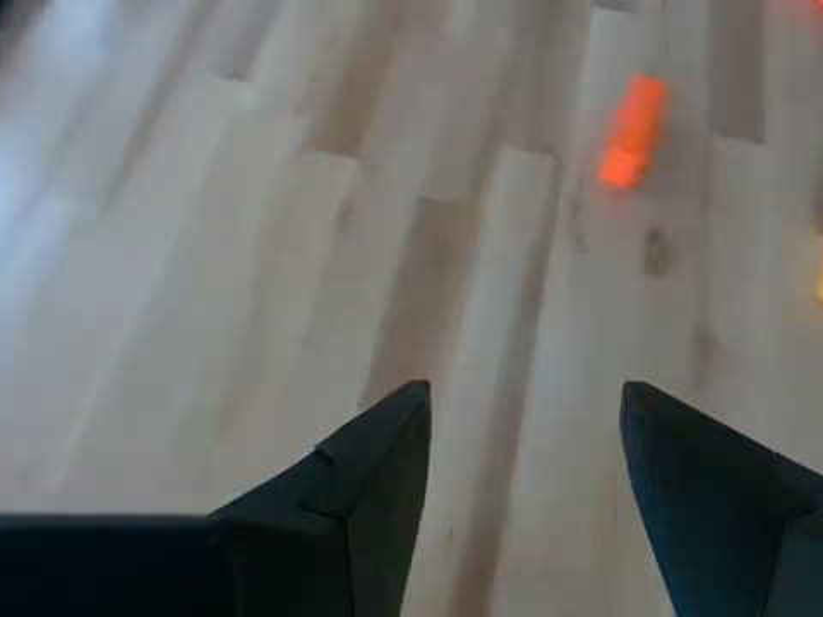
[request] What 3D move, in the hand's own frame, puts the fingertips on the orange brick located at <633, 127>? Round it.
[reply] It's 8 centimetres right, 5 centimetres up and 26 centimetres forward in the gripper's frame.
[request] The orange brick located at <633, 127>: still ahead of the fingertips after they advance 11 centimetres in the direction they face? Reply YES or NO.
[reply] YES
